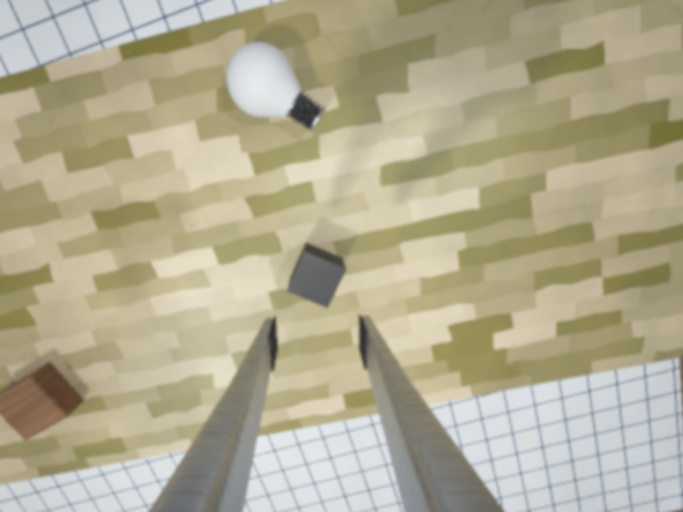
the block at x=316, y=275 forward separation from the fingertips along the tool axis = 2.4 in
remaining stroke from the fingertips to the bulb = 2.1 in
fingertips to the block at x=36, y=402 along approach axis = 2.7 in
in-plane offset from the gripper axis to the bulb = 1.0 in left, 4.4 in up
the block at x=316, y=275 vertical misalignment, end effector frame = 0.3 in up
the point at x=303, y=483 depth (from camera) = 11.1 in
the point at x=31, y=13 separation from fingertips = 9.8 in
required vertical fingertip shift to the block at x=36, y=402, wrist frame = 3.6 in down
